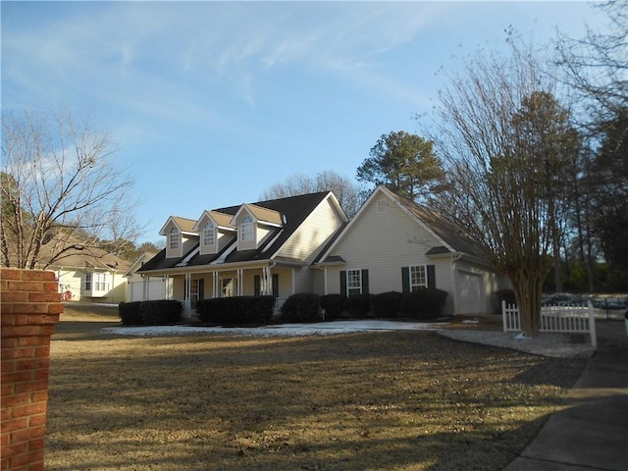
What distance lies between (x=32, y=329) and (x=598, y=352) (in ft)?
38.8

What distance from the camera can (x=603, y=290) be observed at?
44812 mm

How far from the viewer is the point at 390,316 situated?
72.4 ft

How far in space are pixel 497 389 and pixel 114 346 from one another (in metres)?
10.8

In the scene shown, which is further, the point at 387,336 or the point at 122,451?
the point at 387,336

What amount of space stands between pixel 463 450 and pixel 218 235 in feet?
78.9

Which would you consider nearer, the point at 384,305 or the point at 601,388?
the point at 601,388

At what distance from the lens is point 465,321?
19297mm

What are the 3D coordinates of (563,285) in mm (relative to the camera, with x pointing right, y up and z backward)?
(23390, -4641, -46844)

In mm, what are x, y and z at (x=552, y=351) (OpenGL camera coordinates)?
(5386, -2621, -11273)

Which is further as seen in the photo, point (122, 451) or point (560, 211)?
point (560, 211)

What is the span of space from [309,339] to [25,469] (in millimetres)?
11631

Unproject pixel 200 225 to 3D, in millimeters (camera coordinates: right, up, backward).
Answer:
(-6479, 589, -28594)

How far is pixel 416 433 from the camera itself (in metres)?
5.58

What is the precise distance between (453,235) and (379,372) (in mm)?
15923

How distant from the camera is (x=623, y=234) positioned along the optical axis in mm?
24609

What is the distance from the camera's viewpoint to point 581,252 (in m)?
37.7

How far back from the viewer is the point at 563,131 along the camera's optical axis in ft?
40.0

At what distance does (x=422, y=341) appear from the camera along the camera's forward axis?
513 inches

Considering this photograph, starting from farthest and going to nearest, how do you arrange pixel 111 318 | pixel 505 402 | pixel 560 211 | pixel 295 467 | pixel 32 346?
pixel 111 318 > pixel 560 211 > pixel 505 402 > pixel 295 467 > pixel 32 346

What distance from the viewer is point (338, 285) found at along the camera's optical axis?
81.9ft

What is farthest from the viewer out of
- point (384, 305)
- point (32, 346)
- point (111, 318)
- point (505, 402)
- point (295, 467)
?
point (111, 318)

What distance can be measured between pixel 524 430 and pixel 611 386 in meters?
3.25
